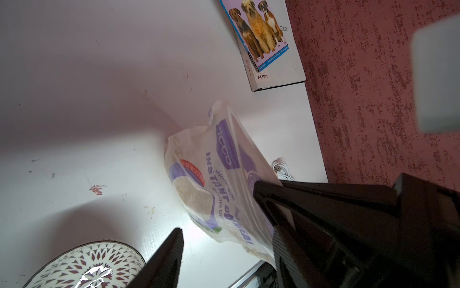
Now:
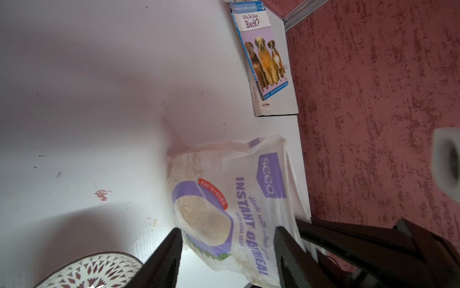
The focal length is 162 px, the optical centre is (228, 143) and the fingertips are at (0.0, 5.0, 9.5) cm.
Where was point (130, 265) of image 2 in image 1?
[129, 251]
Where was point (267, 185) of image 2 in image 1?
[225, 156]
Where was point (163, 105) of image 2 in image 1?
[145, 95]
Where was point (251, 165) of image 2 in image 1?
[212, 138]
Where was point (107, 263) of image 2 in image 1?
[108, 250]
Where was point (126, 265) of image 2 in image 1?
[125, 251]
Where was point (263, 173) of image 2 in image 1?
[220, 144]
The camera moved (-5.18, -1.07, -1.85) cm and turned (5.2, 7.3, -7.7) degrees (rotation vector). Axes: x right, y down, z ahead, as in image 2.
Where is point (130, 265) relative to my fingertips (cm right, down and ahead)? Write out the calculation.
Same point in image 1: (129, 251)
Lens distortion: small
Corrected for the turn = (129, 251) rotated by (-5.2, -7.3, 7.7) degrees = (72, 268)
Disparity in x = 72 - 130 = -58 px
Pixels from centre = 72 - 228 = -156 px
Depth = (focal length * move right - pixels from centre * move ahead) / disparity = (162 * (-5.18) - (-156) * (-1.85)) / (-58) = (-839.16 - 288.6) / (-58) = -1127.76 / (-58) = 19.4 cm
Right of the camera ~ -11.7 cm
Down from the camera ~ 13.7 cm
Offset = (right, down, depth) - fingertips = (-11.7, 13.7, 19.4) - (0.0, 5.0, 9.5) = (-11.7, 8.7, 9.9) cm
Between the fingers? no
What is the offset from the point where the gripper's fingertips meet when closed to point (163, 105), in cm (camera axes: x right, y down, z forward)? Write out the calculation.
Same point in image 1: (145, 95)
Lens distortion: small
Corrected for the turn = (145, 95) rotated by (-5.2, -7.3, 7.7) degrees = (127, 95)
Disparity in x = 127 - 163 = -36 px
Pixels from centre = 127 - 228 = -101 px
Depth = (focal length * move right - pixels from centre * move ahead) / disparity = (162 * (-5.18) - (-101) * (-1.85)) / (-36) = (-839.16 - 186.85) / (-36) = -1026.01 / (-36) = 28.5 cm
Right of the camera ~ -11.6 cm
Down from the camera ~ -6.2 cm
Offset = (right, down, depth) - fingertips = (-11.6, -6.2, 28.5) - (0.0, 5.0, 9.5) = (-11.6, -11.2, 19.0) cm
Between the fingers? no
